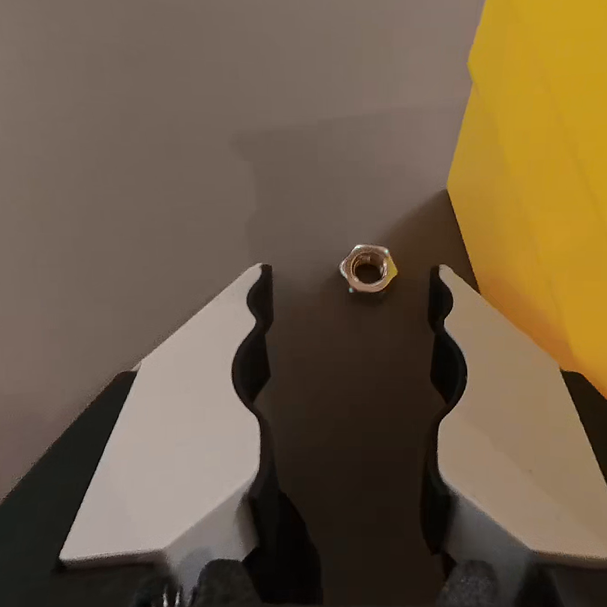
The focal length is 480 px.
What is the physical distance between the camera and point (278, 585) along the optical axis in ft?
0.426

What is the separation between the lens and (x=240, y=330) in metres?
0.107

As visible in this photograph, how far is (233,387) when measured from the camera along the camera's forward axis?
0.301ft

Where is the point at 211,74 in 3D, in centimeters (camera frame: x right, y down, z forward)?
(-3.3, -8.5, 18.6)

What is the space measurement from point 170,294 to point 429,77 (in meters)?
0.126

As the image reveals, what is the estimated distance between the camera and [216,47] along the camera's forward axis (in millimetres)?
190

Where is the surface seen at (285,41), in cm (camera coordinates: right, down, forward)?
(-0.5, -10.2, 19.0)

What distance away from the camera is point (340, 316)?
154 mm

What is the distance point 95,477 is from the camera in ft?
0.250

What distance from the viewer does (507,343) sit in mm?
97

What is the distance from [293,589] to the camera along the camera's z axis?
0.129 m

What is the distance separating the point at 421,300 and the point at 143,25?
5.88 inches

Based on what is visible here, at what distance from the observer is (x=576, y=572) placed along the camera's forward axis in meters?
0.057

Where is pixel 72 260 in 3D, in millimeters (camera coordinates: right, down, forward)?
(-72, -14, 163)
